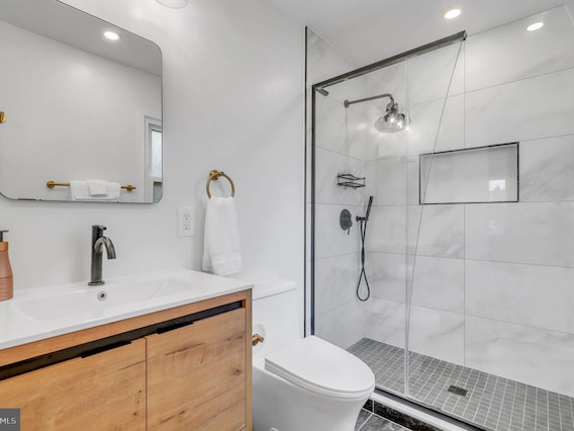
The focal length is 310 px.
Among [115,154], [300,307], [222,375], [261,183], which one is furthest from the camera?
[300,307]

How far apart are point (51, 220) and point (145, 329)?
0.58 metres

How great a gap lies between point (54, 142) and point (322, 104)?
1.75 m

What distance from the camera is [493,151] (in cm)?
227

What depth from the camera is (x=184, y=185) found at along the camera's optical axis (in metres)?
1.48

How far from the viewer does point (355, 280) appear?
254 cm

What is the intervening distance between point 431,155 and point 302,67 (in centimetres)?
109

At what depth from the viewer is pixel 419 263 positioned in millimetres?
2491

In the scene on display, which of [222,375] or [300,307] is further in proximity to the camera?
[300,307]

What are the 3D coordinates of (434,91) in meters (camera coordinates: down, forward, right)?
(-0.81, 2.09, 0.96)

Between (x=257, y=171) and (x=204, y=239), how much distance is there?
552mm

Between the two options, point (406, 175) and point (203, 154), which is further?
point (406, 175)

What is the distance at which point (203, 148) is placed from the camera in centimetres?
156

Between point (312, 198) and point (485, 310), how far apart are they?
4.75 feet

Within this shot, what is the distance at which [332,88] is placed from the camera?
7.60 feet

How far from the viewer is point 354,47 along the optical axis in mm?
2520

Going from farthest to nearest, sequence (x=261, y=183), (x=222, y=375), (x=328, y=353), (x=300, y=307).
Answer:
(x=300, y=307) > (x=261, y=183) > (x=328, y=353) > (x=222, y=375)

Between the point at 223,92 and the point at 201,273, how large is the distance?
0.97 m

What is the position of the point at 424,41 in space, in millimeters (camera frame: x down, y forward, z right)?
(-1325, 2443, 1049)

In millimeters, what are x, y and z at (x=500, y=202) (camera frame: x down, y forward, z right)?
(-87, 2225, 1467)

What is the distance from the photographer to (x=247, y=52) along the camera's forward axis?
1.81 m

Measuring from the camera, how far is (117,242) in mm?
1255
